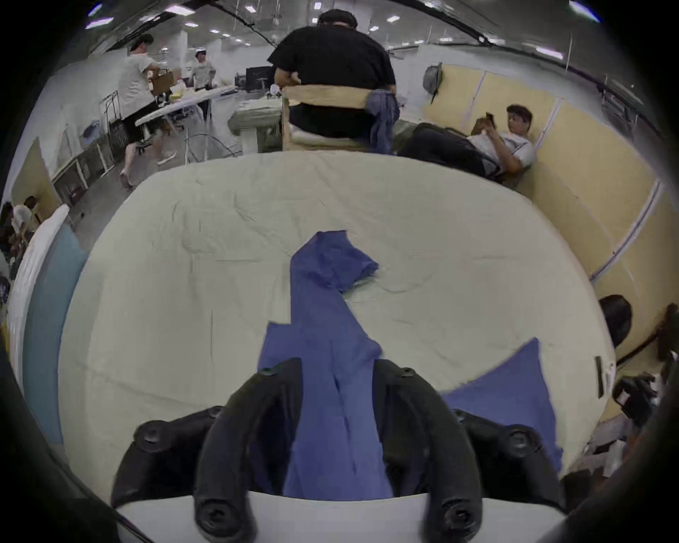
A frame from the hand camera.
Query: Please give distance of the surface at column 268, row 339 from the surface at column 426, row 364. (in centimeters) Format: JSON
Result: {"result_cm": 22.4}
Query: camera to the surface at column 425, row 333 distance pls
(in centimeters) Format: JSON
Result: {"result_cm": 28.1}
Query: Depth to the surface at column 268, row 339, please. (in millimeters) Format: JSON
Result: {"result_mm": 249}
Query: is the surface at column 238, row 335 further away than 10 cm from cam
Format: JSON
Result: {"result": true}
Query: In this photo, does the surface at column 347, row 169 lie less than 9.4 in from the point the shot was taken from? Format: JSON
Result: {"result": false}
